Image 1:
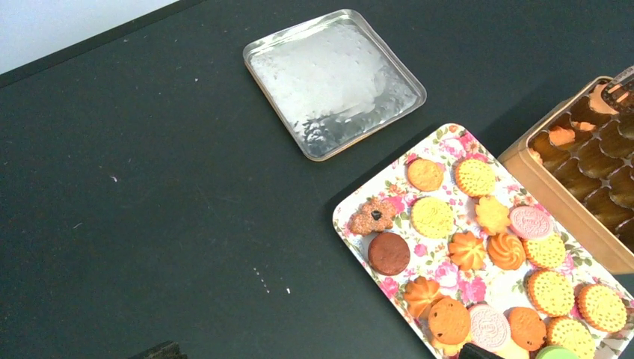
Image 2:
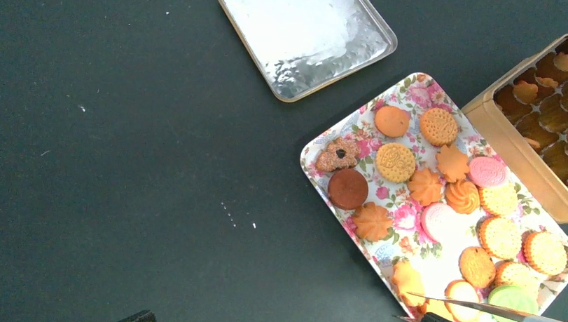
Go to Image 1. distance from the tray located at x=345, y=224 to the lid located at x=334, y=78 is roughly 194 millimeters
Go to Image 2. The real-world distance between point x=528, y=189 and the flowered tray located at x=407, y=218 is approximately 157 millimeters.
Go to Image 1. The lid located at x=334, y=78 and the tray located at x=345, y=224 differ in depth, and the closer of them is the tray.
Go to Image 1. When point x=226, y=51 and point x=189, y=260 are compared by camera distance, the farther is point x=226, y=51.
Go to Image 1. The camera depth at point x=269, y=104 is 408 millimeters.
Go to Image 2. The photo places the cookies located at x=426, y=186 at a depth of 344 millimeters.
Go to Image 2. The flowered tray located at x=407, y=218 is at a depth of 342 millimeters.
